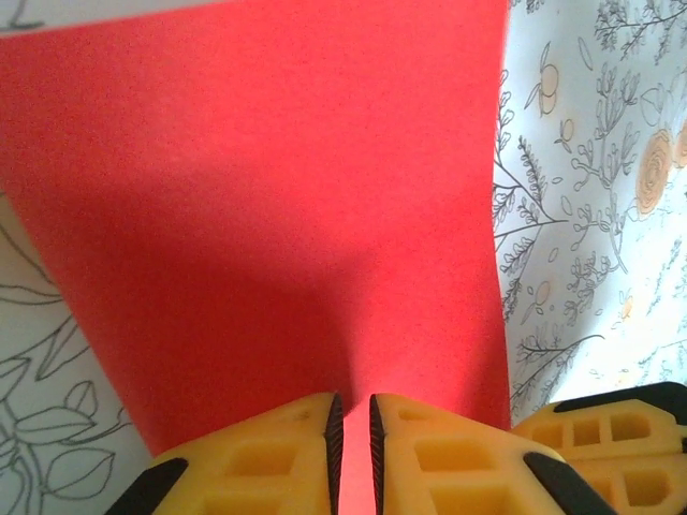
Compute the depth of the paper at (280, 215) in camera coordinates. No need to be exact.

7 cm

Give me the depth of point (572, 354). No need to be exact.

18 cm

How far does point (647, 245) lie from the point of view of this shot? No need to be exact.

21 cm

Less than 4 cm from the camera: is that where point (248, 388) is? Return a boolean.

false

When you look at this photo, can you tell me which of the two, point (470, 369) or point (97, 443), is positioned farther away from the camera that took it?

point (470, 369)

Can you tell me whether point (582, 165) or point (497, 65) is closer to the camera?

point (497, 65)

